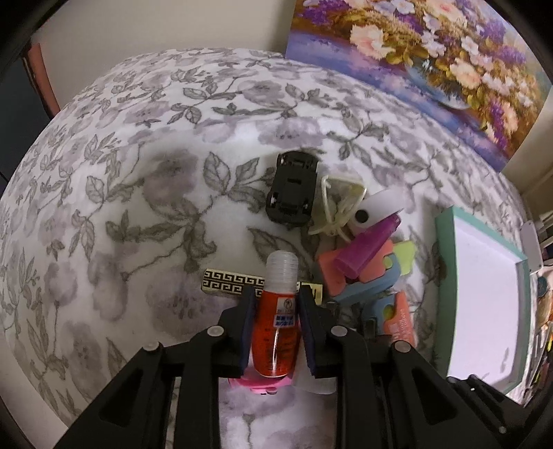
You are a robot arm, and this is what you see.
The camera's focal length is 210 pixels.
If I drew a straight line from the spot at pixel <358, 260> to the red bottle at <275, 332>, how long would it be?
Around 7.0 cm.
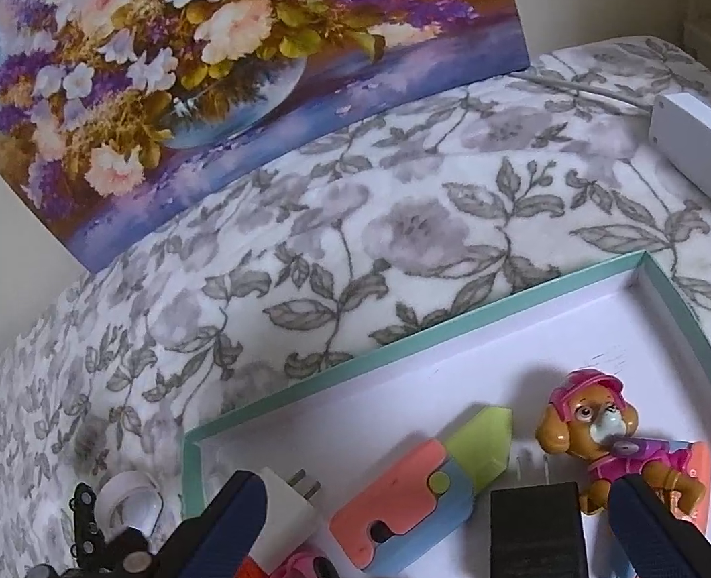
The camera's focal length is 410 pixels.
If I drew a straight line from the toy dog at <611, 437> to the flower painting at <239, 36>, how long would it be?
Around 40.6 cm.
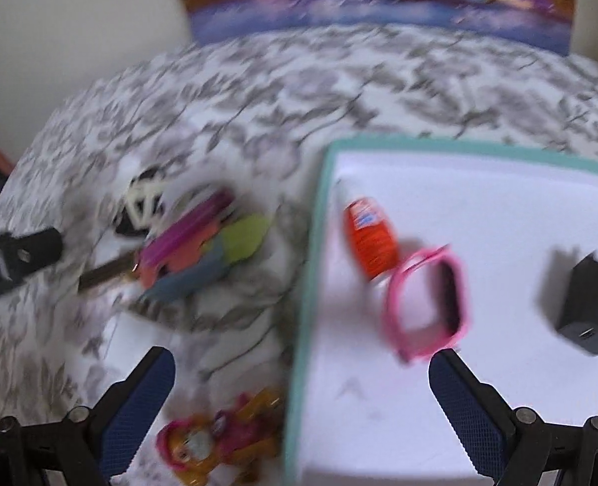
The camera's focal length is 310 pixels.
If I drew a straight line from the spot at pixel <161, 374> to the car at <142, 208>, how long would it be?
Around 15.9 cm.
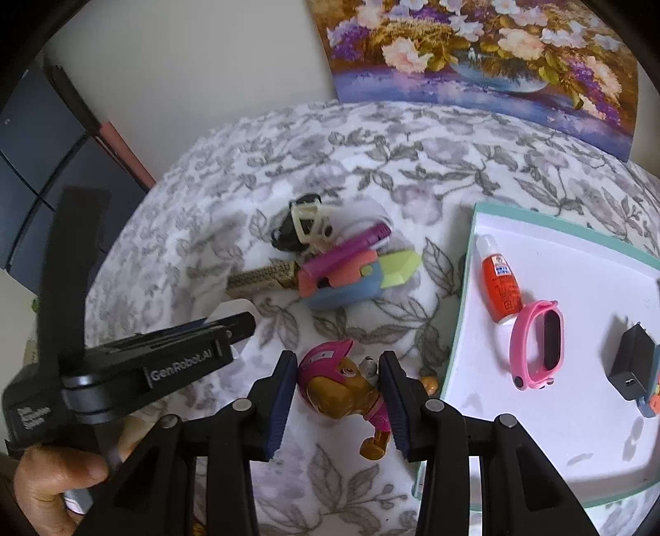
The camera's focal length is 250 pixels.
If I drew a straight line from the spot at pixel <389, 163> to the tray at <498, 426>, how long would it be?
Around 29.3 cm.
